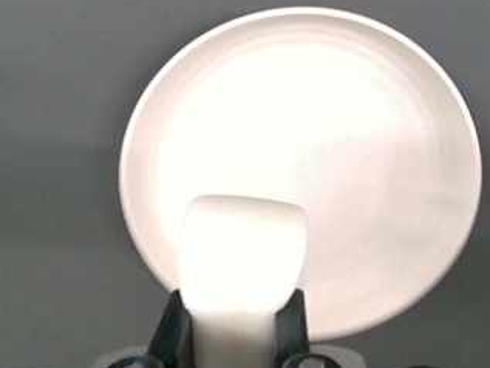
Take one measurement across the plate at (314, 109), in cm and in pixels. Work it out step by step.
Physical size ≈ 19.5 cm
Edge pixels: (135, 108), (472, 223)
Size in the image = √((472 - 135)² + (223 - 108)²) = 356 px
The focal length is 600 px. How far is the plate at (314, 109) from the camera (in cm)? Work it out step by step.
Distance from the camera = focal length × physical size / size in the image = 600 × 19.5 / 356 = 32.9 cm
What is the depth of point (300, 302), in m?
0.150
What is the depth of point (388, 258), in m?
0.358
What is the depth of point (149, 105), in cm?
31.8
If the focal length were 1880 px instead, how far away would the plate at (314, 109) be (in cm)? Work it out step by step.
Distance from the camera = focal length × physical size / size in the image = 1880 × 19.5 / 356 = 103.0 cm
